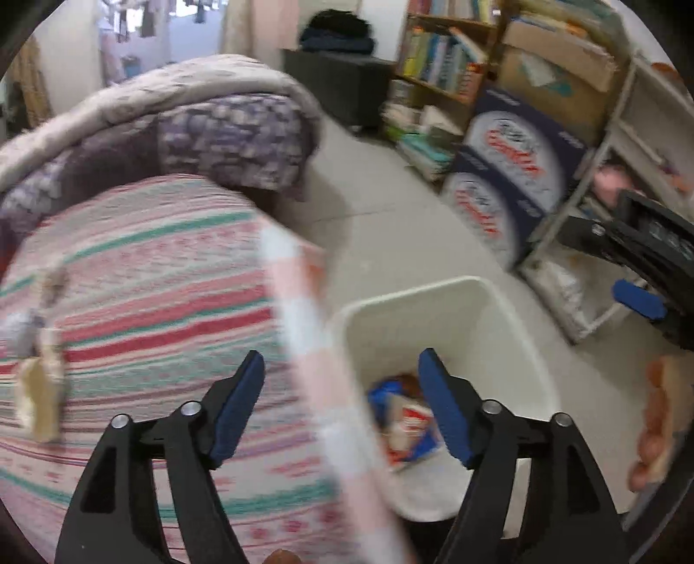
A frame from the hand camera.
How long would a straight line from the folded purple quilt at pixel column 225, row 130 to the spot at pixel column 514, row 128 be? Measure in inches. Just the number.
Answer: 28.1
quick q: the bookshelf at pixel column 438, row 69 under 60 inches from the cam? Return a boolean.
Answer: True
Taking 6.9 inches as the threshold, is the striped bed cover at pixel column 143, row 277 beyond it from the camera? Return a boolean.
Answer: True
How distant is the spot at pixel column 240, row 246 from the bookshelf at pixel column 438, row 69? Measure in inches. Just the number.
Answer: 39.8
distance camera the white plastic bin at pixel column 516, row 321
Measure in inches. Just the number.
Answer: 10.8
